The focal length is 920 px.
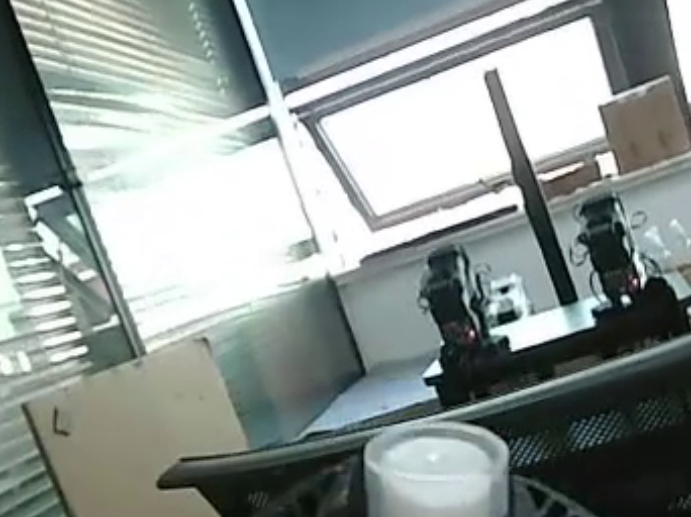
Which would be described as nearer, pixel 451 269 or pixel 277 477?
pixel 277 477

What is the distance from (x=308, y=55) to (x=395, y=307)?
0.611m

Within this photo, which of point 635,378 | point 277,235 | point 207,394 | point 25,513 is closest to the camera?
point 635,378

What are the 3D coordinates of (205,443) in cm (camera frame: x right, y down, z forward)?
(-19.3, 25.5, 127.5)

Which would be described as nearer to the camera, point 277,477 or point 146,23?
point 277,477

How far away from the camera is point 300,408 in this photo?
1.714m

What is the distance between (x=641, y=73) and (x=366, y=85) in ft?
2.104

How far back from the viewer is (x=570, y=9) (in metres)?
2.108

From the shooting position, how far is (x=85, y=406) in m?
1.095

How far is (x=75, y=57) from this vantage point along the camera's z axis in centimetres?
141.0

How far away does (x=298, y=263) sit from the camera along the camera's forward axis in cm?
193.5

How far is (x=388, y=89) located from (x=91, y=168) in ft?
3.409

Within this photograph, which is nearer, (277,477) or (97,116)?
(277,477)

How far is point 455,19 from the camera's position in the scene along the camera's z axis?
6.662 feet

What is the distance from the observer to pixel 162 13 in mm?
1733

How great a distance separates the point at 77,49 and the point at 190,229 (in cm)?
31.7

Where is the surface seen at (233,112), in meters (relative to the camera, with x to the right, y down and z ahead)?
(-0.220, -0.288, 1.883)

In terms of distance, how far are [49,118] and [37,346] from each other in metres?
0.353

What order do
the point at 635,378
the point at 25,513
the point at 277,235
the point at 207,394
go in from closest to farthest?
1. the point at 635,378
2. the point at 25,513
3. the point at 207,394
4. the point at 277,235

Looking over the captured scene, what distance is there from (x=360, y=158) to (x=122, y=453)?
1.307 m

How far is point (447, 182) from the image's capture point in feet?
7.401

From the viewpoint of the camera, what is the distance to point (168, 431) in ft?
3.990

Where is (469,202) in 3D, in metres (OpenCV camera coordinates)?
(0.303, -0.136, 2.233)
